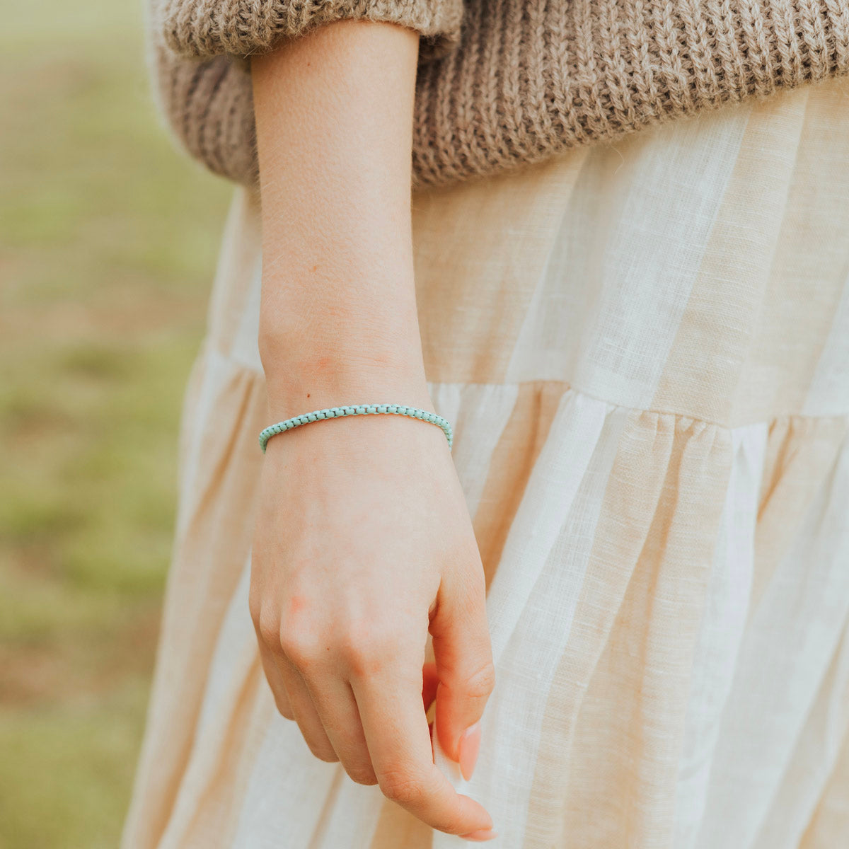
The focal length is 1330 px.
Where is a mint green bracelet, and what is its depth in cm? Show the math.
Pixel: (356, 412)
Edges: (260, 434), (445, 419)
Apparent size = sqrt((445 - 260)^2 + (434 - 419)^2) = 186 px
Physical size ≈ 6.2 cm
Distance from the camera = focal length * physical size / apparent size = 1330 * 6.2 / 186 = 44.3 cm
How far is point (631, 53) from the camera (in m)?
0.472
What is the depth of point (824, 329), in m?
0.531
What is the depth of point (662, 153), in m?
0.493
